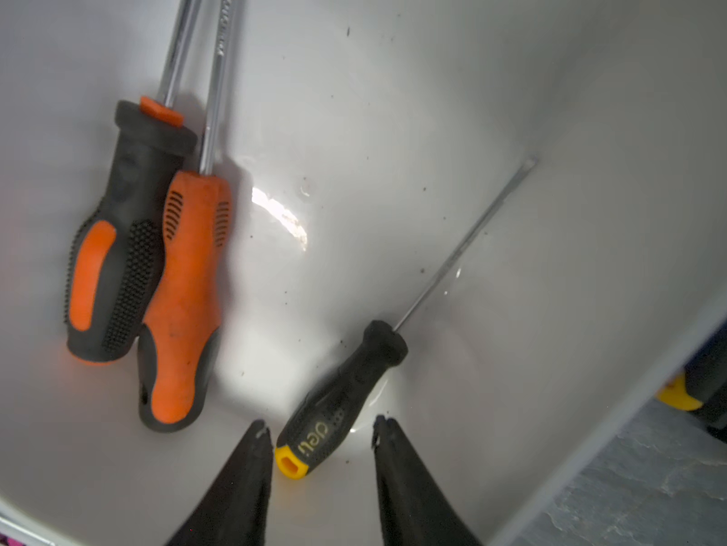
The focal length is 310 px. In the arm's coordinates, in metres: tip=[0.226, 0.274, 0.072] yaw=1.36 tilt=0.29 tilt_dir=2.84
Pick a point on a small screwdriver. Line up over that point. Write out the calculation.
Small screwdriver: pixel (338, 401)
Where the gripper would land: (318, 359)
Error right in the picture ≈ 0.008 m
Error up in the picture ≈ -0.009 m
Picture right, in the arm's axes = (cos(yaw), sin(yaw)) = (cos(1.36), sin(1.36)) = (0.209, 0.978)
Picture up, in the arm's axes = (-sin(yaw), cos(yaw)) = (-0.978, 0.209)
Move = error right · picture right + error up · picture up = 0.008 · (0.209, 0.978) + (-0.009) · (-0.978, 0.209) = (0.010, 0.006) m
New position = tip + move = (0.226, 0.274) + (0.010, 0.006) = (0.236, 0.280) m
Distance to move = √(0.010² + 0.006²) = 0.012 m
Lined up before moving (within 0.02 m)? 0.012 < 0.02, so yes
